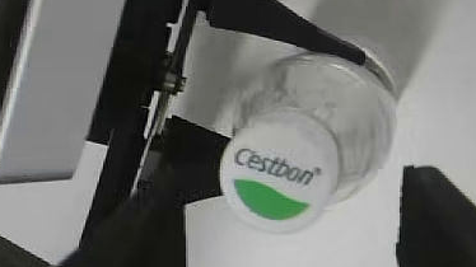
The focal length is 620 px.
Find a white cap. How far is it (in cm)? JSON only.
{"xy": [280, 159], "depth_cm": 17.6}
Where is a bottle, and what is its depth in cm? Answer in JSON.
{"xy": [315, 120], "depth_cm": 18.2}
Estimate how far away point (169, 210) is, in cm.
10.5
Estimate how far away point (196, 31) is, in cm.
35.7
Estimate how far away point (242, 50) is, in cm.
35.4
